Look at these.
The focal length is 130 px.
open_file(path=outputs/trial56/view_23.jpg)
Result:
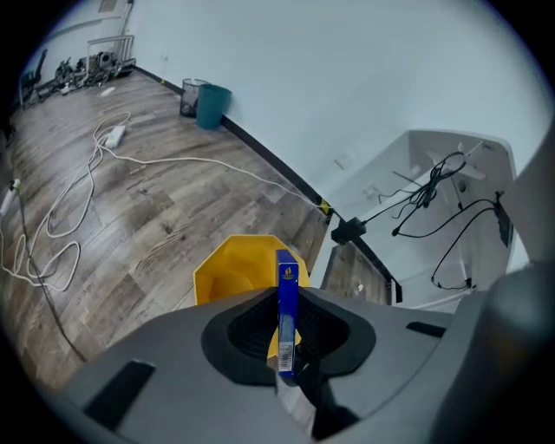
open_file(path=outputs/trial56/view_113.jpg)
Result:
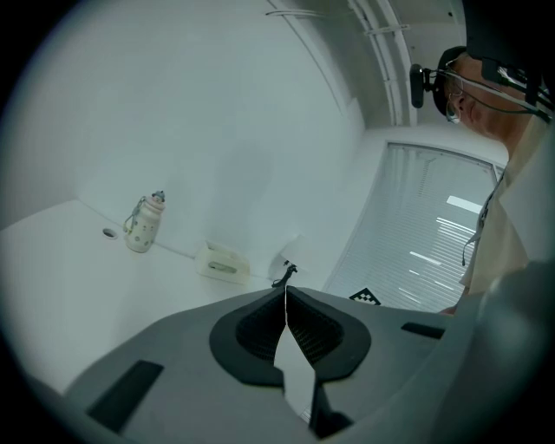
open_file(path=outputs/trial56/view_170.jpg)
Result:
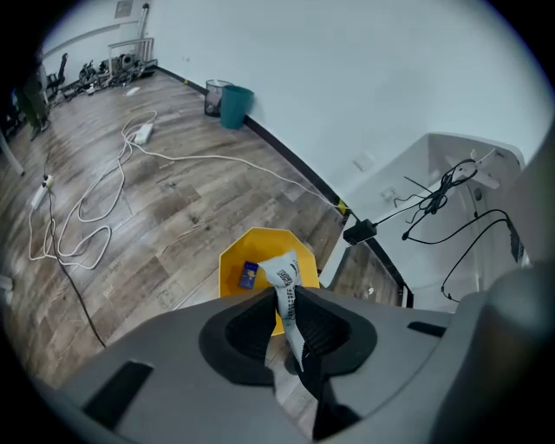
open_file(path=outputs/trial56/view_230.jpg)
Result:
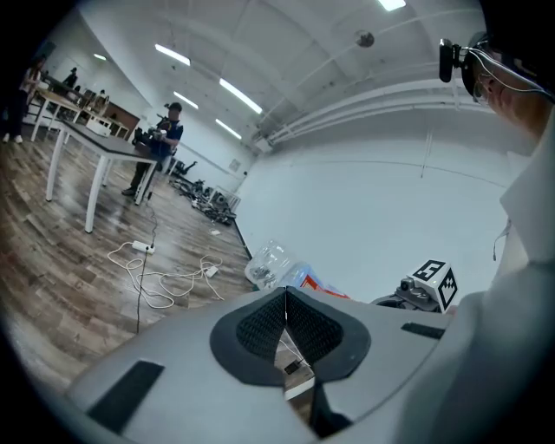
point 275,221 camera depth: 245.6 centimeters
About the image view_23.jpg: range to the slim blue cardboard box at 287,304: 8.9 centimeters
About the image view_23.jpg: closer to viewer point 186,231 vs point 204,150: Point 186,231
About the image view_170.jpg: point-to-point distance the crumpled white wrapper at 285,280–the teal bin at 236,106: 116.7 centimeters
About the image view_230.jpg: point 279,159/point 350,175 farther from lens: Point 279,159
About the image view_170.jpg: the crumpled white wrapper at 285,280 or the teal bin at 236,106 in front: The crumpled white wrapper
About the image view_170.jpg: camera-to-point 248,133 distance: 98.5 centimeters
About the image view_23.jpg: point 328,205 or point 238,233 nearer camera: Point 238,233
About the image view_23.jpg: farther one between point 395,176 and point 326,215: Point 326,215
